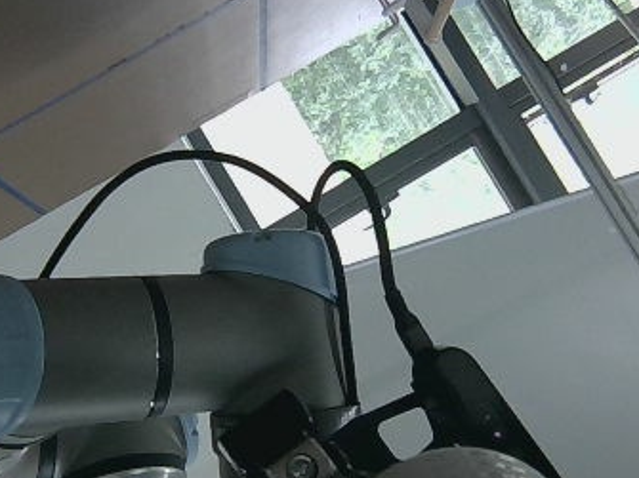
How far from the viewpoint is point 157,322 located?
47.4 centimetres

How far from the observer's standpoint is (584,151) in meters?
1.44

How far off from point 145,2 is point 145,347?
1.789 ft

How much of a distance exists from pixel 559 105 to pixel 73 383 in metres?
1.15

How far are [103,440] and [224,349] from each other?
19.4cm

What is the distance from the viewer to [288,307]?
0.52 m

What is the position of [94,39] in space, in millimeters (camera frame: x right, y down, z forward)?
(-232, -205, 925)

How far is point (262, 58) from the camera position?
1.30m

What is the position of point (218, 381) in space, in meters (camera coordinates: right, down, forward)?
(-0.057, 0.081, 0.494)

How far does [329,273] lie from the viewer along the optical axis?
549 millimetres

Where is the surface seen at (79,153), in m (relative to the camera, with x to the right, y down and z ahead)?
(-0.328, -0.117, 1.214)

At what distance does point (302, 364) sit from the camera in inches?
20.36

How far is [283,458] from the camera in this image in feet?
1.24

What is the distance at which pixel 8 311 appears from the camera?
43.2cm

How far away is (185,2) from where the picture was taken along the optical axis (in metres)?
0.97
